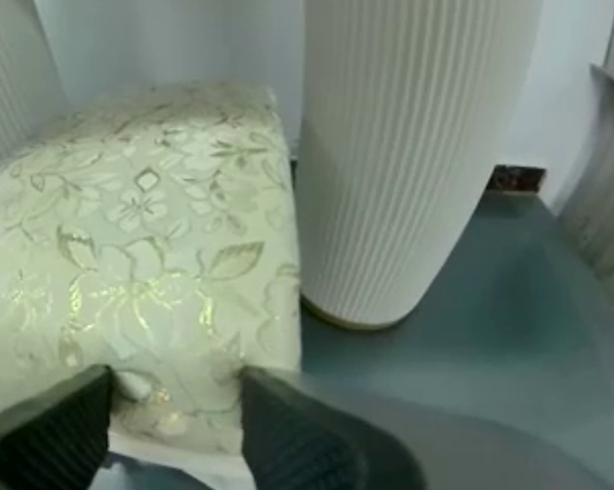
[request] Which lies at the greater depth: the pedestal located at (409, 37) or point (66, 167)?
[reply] pedestal located at (409, 37)
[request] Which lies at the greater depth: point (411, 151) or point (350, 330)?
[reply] point (350, 330)
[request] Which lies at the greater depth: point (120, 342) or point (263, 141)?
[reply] point (263, 141)
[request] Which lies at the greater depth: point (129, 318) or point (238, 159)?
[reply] point (238, 159)
